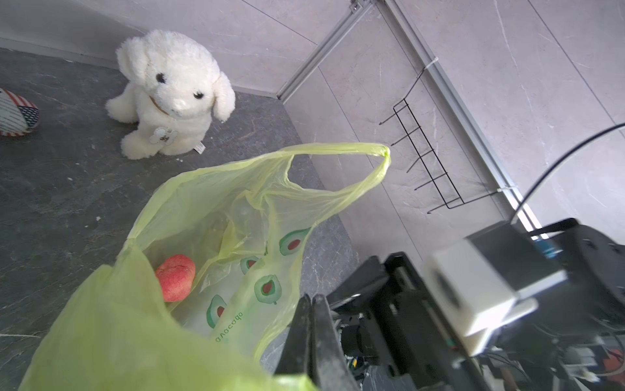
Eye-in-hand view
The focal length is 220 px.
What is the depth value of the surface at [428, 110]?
25.5 in
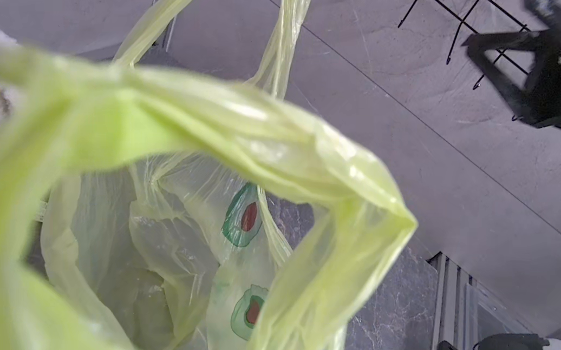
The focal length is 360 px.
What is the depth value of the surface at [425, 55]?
24.4 in
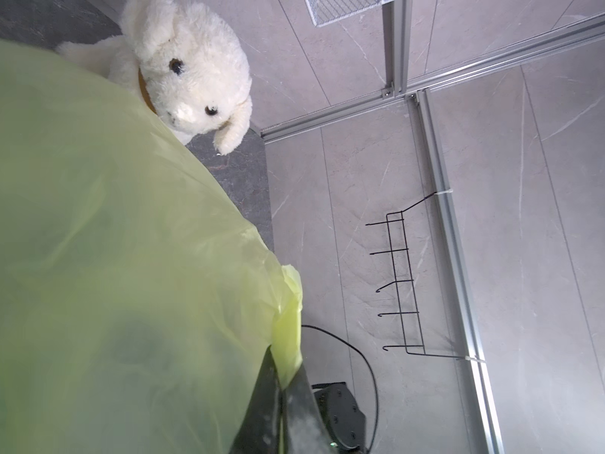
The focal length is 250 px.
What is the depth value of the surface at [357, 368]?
28.8 in
